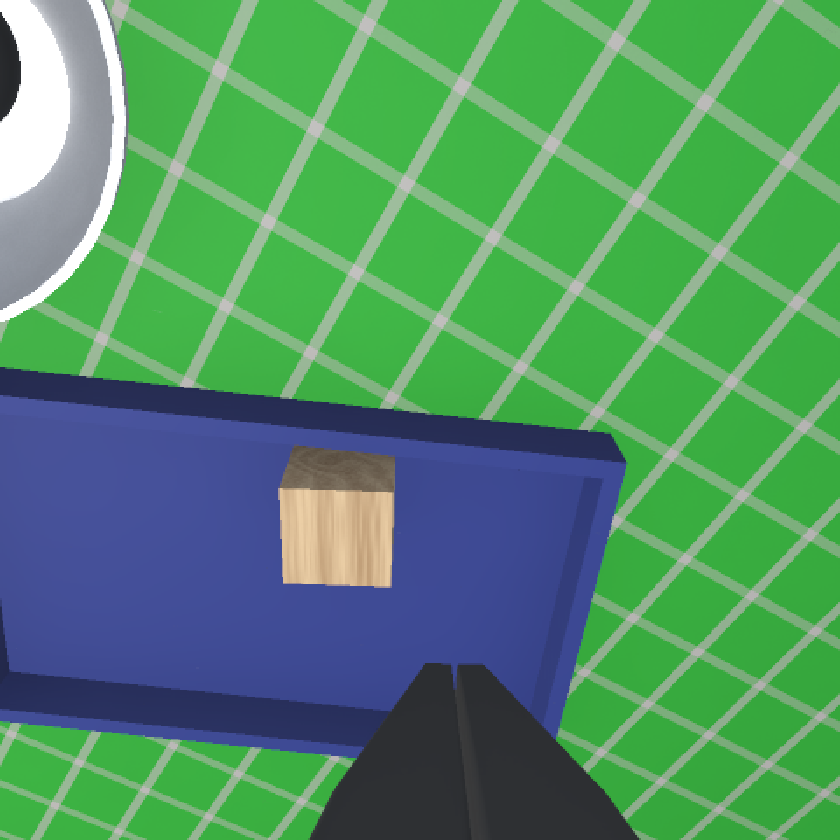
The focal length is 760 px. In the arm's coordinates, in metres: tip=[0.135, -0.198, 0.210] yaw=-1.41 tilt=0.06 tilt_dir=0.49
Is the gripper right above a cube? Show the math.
Cube: pixel (338, 517)
Where the gripper would land: (434, 376)
Error right in the image: about -0.030 m
Error up in the image: about -0.033 m
Image right, in the arm's axes = (cos(yaw), sin(yaw)) = (cos(-1.41), sin(-1.41)) = (0.160, -0.987)
Image up, in the arm's axes = (-sin(yaw), cos(yaw)) = (0.987, 0.160)
Move = error right * image right + error up * image up = -0.030 * (0.160, -0.987) + (-0.033) * (0.987, 0.160) = (-0.037, 0.024) m
New position = tip + move = (0.135, -0.198) + (-0.037, 0.024) = (0.098, -0.174) m
Distance to move = sqrt((-0.037)^2 + 0.024^2) = 0.044 m
Lined up (within 0.02 m)? 0.044 >= 0.02, so no
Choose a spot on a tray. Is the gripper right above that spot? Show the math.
Tray: pixel (189, 571)
Where the gripper would land: (434, 376)
Error right in the image: about -0.090 m
Error up in the image: about -0.080 m
Image right, in the arm's axes = (cos(yaw), sin(yaw)) = (cos(-1.41), sin(-1.41)) = (0.160, -0.987)
Image up, in the arm's axes = (-sin(yaw), cos(yaw)) = (0.987, 0.160)
Move = error right * image right + error up * image up = -0.090 * (0.160, -0.987) + (-0.080) * (0.987, 0.160) = (-0.093, 0.076) m
New position = tip + move = (0.135, -0.198) + (-0.093, 0.076) = (0.042, -0.122) m
Distance to move = sqrt((-0.093)^2 + 0.076^2) = 0.120 m
Lined up (within 0.02 m)? 0.120 >= 0.02, so no
